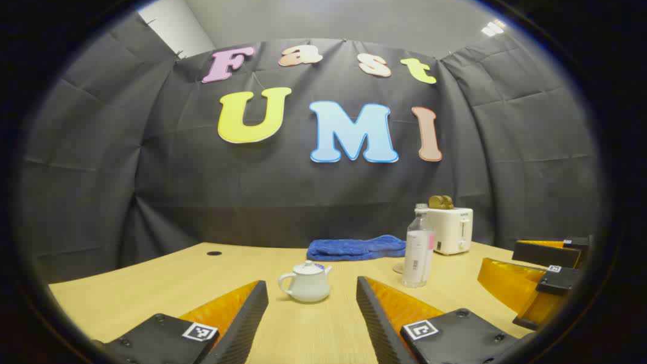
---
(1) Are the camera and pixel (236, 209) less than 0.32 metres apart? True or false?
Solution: false
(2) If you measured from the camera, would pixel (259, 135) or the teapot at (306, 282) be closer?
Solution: the teapot at (306, 282)
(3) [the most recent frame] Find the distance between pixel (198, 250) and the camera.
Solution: 0.601 metres
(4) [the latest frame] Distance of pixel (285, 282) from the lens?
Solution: 0.395 metres
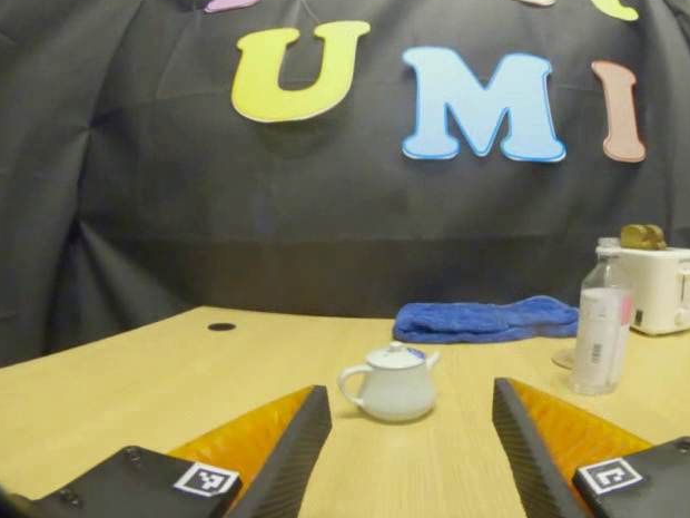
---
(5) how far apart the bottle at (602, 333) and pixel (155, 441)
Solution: 0.483 metres
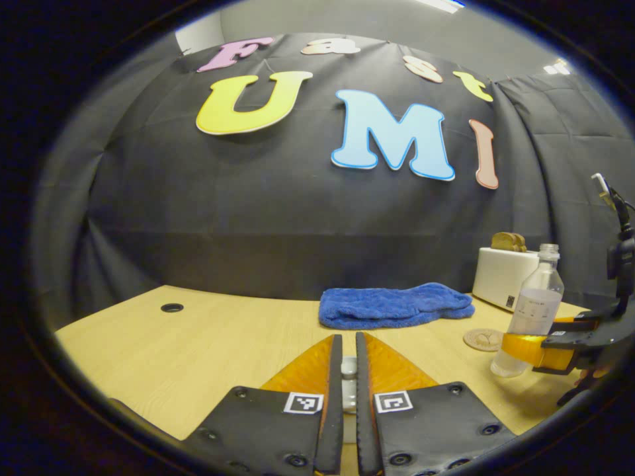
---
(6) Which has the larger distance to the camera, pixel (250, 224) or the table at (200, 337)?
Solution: pixel (250, 224)
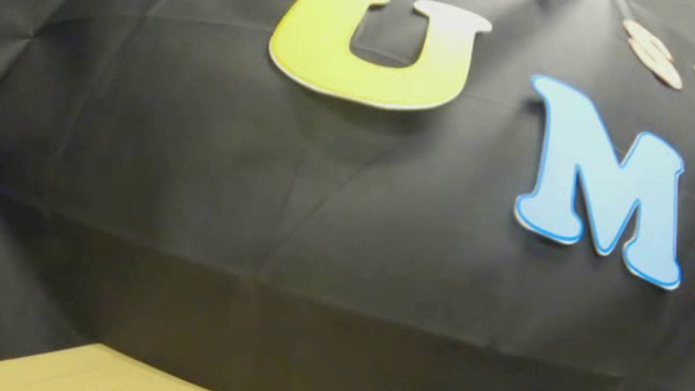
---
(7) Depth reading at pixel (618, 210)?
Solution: 0.560 metres
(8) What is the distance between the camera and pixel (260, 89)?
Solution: 0.567 metres
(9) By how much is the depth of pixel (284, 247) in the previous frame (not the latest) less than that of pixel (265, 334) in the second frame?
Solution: 0.131 metres
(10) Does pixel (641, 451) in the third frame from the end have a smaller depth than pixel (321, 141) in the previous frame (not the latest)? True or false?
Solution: true
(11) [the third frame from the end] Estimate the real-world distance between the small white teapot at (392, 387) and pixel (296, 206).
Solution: 0.539 metres
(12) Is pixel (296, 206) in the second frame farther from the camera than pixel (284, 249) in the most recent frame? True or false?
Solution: true
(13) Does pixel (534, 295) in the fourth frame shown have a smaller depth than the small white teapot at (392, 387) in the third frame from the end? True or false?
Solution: false
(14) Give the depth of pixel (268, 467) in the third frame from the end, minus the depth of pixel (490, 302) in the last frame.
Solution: -0.420 metres
